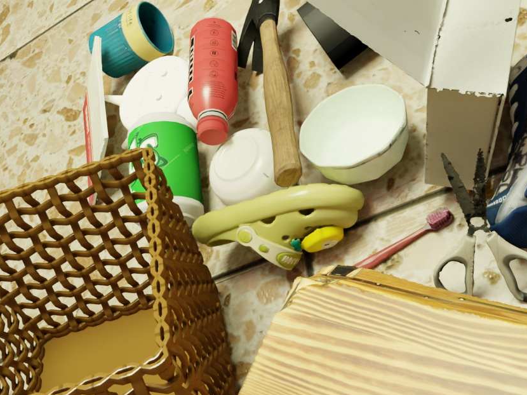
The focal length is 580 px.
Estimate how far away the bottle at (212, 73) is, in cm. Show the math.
Edge pixels: (213, 17), (212, 145)
Real size across the line of sight ≈ 15.9 cm
Apparent size = sqrt((213 - 212)^2 + (145 - 17)^2) = 128 px
Distance = focal length * real size / apparent size = 580 * 15.9 / 128 = 72.0 cm
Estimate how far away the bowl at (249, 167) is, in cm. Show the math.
Edge pixels: (234, 133), (248, 200)
Real size across the line of sight ≈ 8.2 cm
Apparent size = sqrt((248 - 234)^2 + (200 - 133)^2) = 68 px
Distance = focal length * real size / apparent size = 580 * 8.2 / 68 = 69.9 cm
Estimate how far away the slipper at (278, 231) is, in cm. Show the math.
Edge pixels: (201, 243), (362, 193)
Real size across the line of sight ≈ 17.9 cm
Apparent size = sqrt((362 - 201)^2 + (243 - 193)^2) = 169 px
Distance = focal length * real size / apparent size = 580 * 17.9 / 169 = 61.4 cm
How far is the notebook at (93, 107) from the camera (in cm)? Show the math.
Edge pixels: (94, 36), (103, 157)
Real size across the line of sight ≈ 17.9 cm
Apparent size = sqrt((103 - 94)^2 + (157 - 36)^2) = 121 px
Distance = focal length * real size / apparent size = 580 * 17.9 / 121 = 85.8 cm
